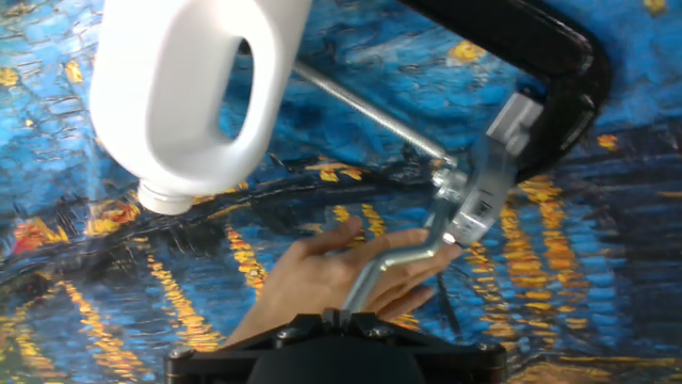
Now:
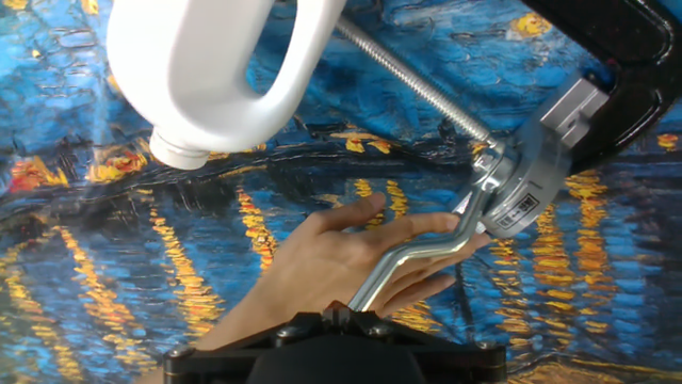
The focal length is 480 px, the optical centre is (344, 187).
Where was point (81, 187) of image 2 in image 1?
[81, 241]
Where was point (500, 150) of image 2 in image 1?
[455, 165]
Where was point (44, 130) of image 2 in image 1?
[42, 192]
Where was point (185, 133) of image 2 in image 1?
[167, 182]
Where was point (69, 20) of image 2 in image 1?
[57, 90]
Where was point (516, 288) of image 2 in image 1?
[496, 293]
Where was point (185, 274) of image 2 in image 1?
[186, 315]
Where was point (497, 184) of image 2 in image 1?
[455, 195]
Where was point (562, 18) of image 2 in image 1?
[492, 42]
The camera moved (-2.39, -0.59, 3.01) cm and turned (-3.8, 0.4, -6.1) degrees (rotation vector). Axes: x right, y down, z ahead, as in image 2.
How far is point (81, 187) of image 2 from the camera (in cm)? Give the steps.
In image 1: (81, 241)
Lens distortion: small
Without the rotation = (81, 241) rotated by (3.8, -0.4, 6.1) degrees = (75, 181)
Disparity in x = 75 - 81 = -6 px, too small to triangulate
Estimated depth ≈ 51.3 cm
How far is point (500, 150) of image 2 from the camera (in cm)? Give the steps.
In image 1: (455, 165)
Lens distortion: small
Without the rotation = (455, 165) rotated by (3.8, -0.4, 6.1) degrees = (455, 145)
Disparity in x = 455 - 500 = -45 px
Pixels from centre = 455 - 344 = 111 px
Depth = (focal length · move right - pixels from centre · move ahead) / disparity = (480 · (-2.39) - 111 · 3.01) / (-45) = (-1147.2 - 334.11) / (-45) = -1481.31 / (-45) = 32.9 cm
